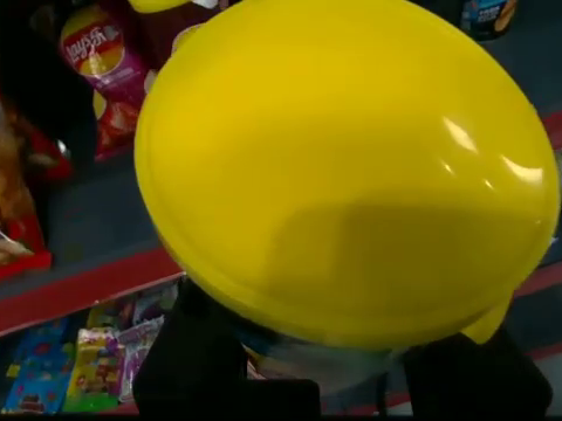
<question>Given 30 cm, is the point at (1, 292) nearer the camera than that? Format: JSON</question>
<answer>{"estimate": false}</answer>
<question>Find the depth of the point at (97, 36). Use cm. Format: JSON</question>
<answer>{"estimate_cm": 43.4}</answer>
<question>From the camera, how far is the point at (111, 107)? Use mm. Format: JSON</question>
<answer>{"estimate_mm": 462}</answer>
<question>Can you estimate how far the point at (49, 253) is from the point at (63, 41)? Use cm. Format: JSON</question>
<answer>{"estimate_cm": 24.4}</answer>
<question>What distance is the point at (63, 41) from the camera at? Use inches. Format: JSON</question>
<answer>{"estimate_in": 17.5}</answer>
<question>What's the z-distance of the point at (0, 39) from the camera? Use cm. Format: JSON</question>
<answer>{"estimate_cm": 47.9}</answer>
